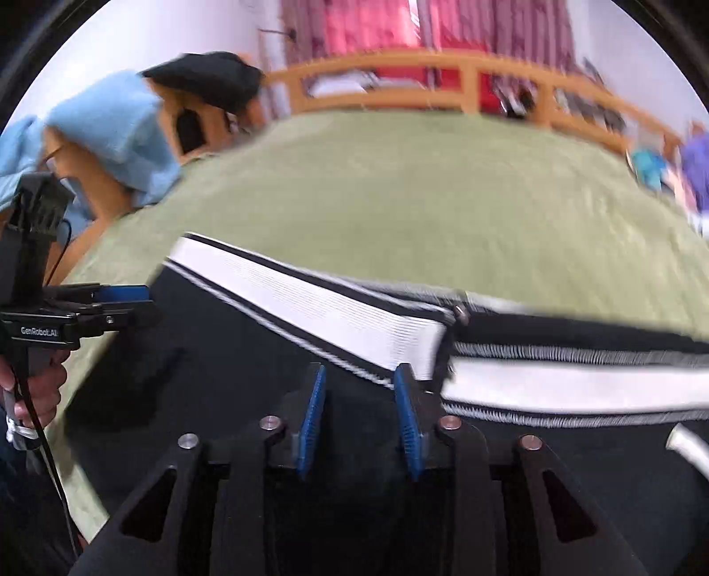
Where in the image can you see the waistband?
[319, 306]

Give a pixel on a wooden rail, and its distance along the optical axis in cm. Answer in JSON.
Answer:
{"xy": [443, 93], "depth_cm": 69.9}

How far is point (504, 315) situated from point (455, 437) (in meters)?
0.094

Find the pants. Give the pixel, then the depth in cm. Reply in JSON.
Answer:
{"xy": [222, 377], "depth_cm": 16.3}

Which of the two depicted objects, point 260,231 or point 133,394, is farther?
point 260,231

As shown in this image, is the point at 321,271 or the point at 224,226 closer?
the point at 321,271

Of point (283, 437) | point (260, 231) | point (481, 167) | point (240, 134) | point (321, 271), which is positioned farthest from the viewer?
point (240, 134)

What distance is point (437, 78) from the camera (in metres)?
1.430

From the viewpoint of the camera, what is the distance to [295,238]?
0.301 m

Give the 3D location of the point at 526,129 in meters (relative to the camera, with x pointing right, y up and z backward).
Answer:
(0.537, 0.555, -0.628)

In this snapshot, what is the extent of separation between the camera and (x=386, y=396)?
0.137 meters

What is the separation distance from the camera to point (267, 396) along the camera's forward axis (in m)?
0.150

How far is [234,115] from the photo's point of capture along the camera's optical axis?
0.856 meters

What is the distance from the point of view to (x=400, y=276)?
23.6 cm

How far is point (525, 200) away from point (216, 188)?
0.586 meters

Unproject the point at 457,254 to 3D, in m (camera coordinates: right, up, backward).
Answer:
(0.095, 0.046, -0.251)

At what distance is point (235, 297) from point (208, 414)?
8.9cm

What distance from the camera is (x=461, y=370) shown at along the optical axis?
144 mm

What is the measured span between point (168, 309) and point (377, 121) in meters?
0.775

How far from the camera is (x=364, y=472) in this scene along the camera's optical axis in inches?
4.56
